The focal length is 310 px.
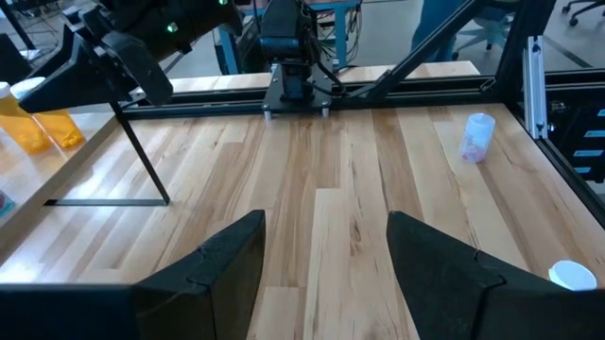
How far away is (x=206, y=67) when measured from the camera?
294.3 cm

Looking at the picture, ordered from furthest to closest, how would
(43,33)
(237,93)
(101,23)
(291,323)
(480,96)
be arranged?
(43,33)
(237,93)
(480,96)
(291,323)
(101,23)

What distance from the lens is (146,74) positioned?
0.22 m

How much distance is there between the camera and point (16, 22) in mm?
3447

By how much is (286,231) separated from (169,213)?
168 millimetres

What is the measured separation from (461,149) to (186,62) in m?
3.23

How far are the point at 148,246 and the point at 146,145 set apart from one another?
0.24 metres

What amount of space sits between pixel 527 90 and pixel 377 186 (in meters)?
0.29

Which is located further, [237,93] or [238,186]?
[237,93]

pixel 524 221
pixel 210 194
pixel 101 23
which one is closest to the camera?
pixel 101 23

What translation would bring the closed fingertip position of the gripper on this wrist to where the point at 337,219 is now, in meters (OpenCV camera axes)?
(0.030, 0.039, 0.267)

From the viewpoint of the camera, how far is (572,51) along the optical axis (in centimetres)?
242.5

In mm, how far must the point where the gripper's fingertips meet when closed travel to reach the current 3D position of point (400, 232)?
24

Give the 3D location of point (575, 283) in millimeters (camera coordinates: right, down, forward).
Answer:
(204, 84, 228)

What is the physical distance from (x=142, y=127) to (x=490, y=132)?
0.60 m

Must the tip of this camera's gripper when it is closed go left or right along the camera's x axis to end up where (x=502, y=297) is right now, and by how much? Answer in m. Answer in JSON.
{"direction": "right", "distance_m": 0.026}

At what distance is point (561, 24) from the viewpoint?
283.6 centimetres

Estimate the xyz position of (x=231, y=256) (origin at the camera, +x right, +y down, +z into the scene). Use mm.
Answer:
(-17, 19, 70)

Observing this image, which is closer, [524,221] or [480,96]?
[524,221]

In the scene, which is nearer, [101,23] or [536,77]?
[101,23]

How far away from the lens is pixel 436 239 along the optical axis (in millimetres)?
82

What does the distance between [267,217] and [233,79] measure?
1.411 feet

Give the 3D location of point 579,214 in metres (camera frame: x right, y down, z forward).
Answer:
(0.310, 0.048, 0.342)

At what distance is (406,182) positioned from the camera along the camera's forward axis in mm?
410

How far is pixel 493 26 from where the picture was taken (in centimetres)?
244.6

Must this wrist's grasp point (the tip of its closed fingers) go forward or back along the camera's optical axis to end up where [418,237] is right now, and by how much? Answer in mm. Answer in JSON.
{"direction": "back", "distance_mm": 25}

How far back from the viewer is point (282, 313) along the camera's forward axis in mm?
296
